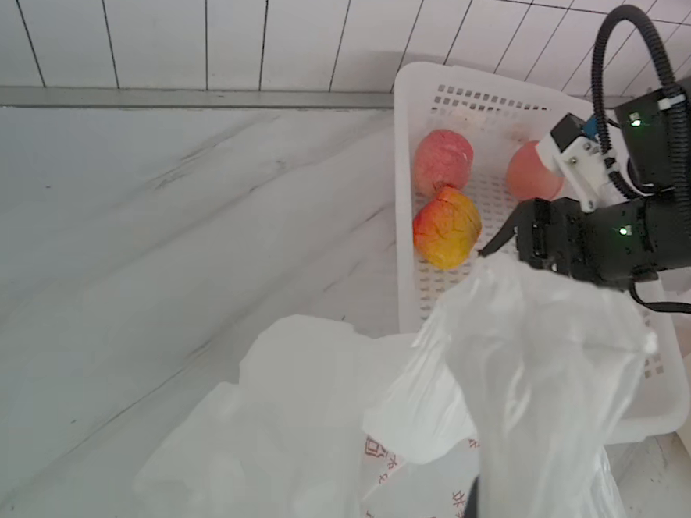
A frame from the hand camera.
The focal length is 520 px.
What distance is pixel column 502, row 107 from the camera at?
[A] 32.6 in [B] 21.8 in
Answer: [B] 21.8 in
Guess how far pixel column 459, row 2 is from the lens.
[A] 21.3 in [B] 46.9 in
Answer: [A] 21.3 in
Give me the depth of pixel column 554, row 498.
[A] 3.0 in [B] 5.7 in [C] 1.6 in
Answer: [A] 3.0 in
How long would a straight line from pixel column 680, row 515 to pixel column 60, row 276 be?
[A] 23.1 in [B] 111.2 in [C] 50.6 in
Answer: [A] 23.1 in
From this vantage point, how far off is pixel column 9, row 359?
[A] 3.1 in [B] 10.0 in [C] 5.6 in [D] 17.8 in
Answer: [D] 17.8 in
Please report the distance between the lens and pixel column 680, row 515.
[A] 19.0 in [B] 34.5 in [C] 10.4 in
Answer: [A] 19.0 in
